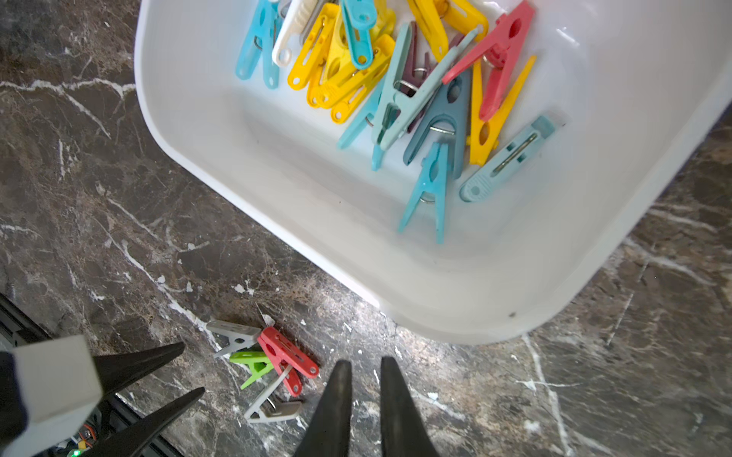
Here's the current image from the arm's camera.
**Question:** How far must the fingertips go to be at the red clothespin located at [501, 45]? A rough figure will do.
**Answer:** Looks like 153 millimetres.

